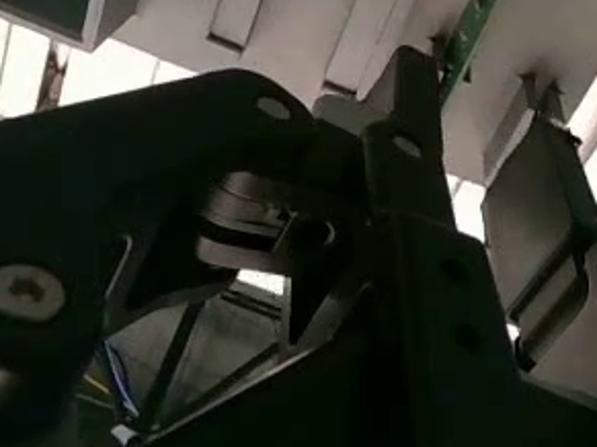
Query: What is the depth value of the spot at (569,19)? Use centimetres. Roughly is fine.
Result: approx. 27 centimetres
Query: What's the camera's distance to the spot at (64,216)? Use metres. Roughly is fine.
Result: approx. 0.08 metres
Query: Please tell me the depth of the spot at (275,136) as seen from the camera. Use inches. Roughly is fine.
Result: approx. 4 inches
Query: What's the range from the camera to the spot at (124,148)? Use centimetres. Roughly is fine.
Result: approx. 10 centimetres
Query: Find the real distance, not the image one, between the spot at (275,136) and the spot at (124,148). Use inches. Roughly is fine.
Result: approx. 1 inch
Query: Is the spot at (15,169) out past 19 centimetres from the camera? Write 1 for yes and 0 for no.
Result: 0
